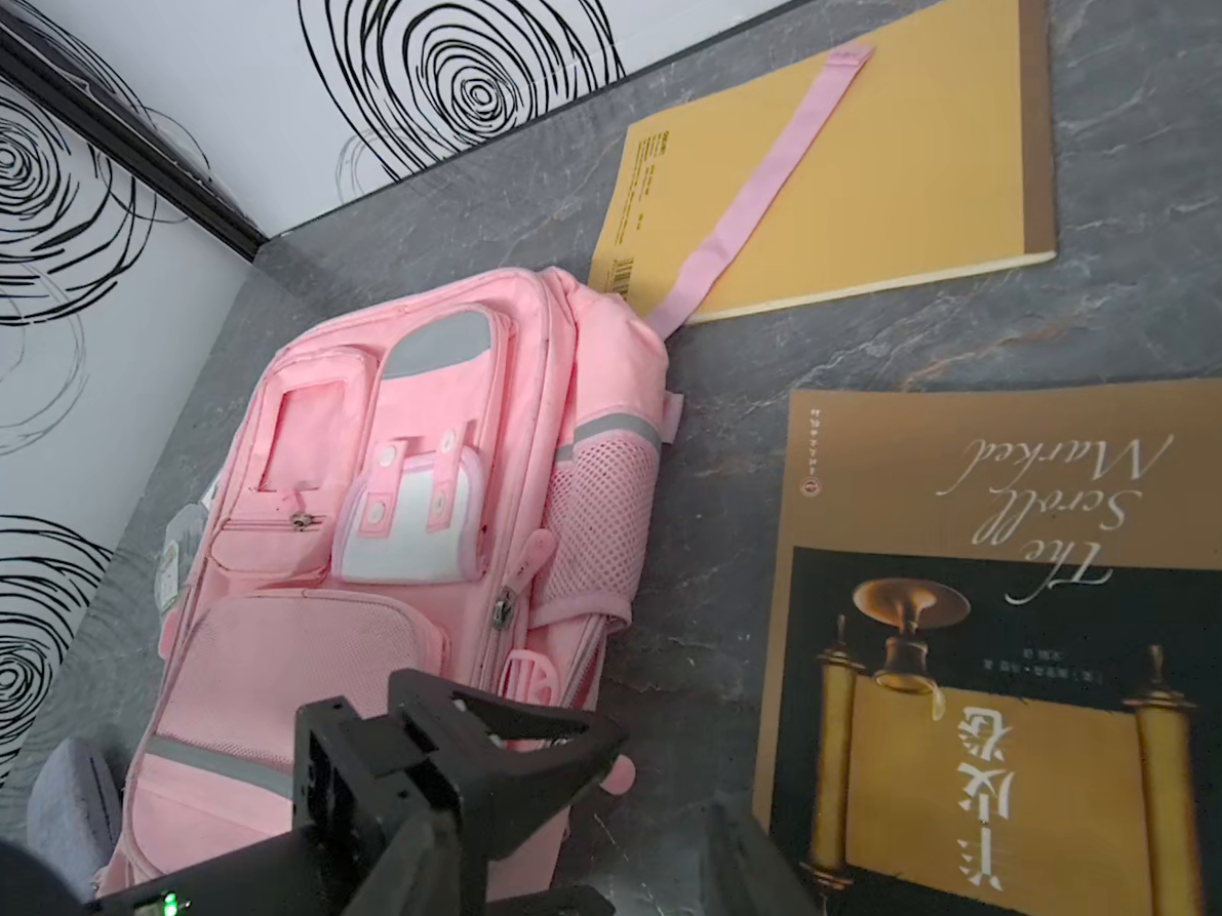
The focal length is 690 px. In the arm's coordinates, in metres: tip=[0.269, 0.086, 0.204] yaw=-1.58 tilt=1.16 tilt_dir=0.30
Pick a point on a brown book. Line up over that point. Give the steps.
Brown book: pixel (1018, 688)
Where the gripper would land: (887, 897)
Gap right in the picture ≈ 0.055 m
Gap up in the picture ≈ 0.054 m
Picture right, in the arm's axes = (cos(yaw), sin(yaw)) = (cos(-1.58), sin(-1.58)) = (-0.009, -1.000)
Picture up, in the arm's axes = (-sin(yaw), cos(yaw)) = (1.000, -0.009)
Move = gap right · picture right + gap up · picture up = 0.055 · (-0.009, -1.000) + 0.054 · (1.000, -0.009) = (0.054, -0.055) m
Target = tip + move = (0.269, 0.086) + (0.054, -0.055) = (0.323, 0.031) m
Length of the move = √(0.054² + (-0.055)²) = 0.077 m
Lined up to begin with (within 0.02 m)? 0.077 ≥ 0.02, so no
